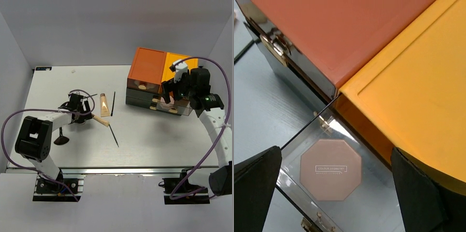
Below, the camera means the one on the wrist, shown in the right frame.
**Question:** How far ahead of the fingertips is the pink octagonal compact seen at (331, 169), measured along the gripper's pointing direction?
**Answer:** Roughly 2 cm

